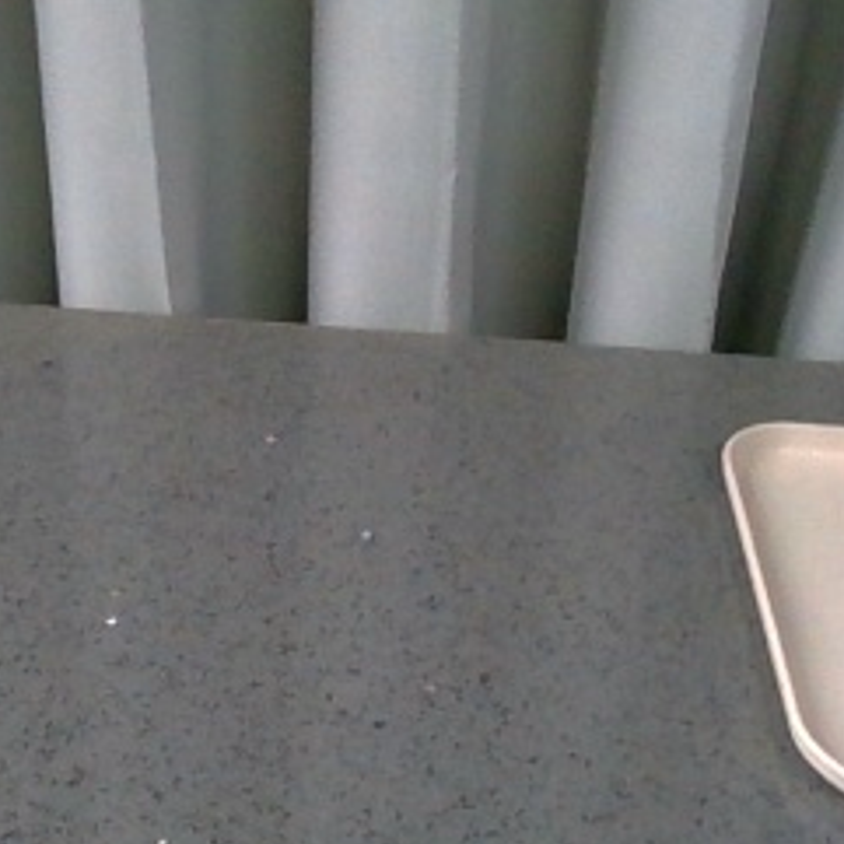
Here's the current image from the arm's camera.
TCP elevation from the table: 23.7 centimeters.
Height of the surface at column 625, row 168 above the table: 8.9 centimeters.
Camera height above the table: 30.8 centimeters.
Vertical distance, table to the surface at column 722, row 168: 9.2 centimeters.
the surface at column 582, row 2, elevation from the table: 16.1 centimeters.
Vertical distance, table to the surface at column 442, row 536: 0.0 centimeters.
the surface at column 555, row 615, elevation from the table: 0.0 centimeters.
